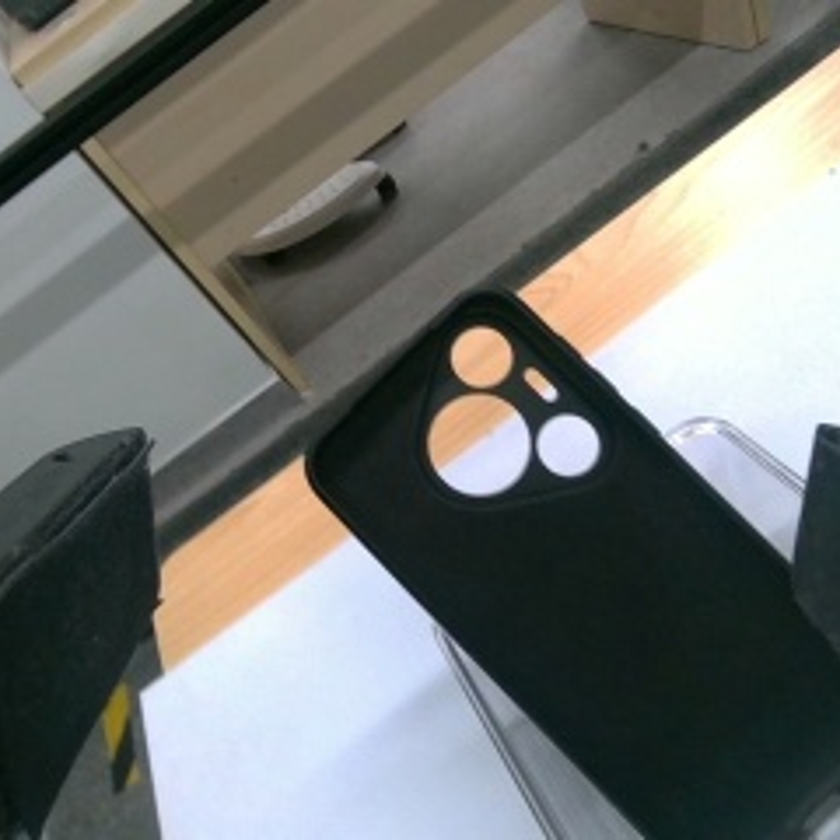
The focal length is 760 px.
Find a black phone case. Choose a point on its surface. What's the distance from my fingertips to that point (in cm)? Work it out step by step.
Where the fingertips would meet: pixel (459, 469), depth ≈ 11.4 cm
Black phone case: pixel (600, 582), depth ≈ 20.9 cm
Forward = object depth − fingertip depth = 20.9 − 11.4 = 9.5 cm
Right of the fingertips ≈ 4.7 cm
Down from the fingertips ≈ 3.8 cm
Total distance = √(forward² + right² + down²) = √(9.5² + 4.7² + 3.8²) = 11.3 cm
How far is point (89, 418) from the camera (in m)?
1.365
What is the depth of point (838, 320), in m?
0.300
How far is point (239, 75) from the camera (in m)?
1.203
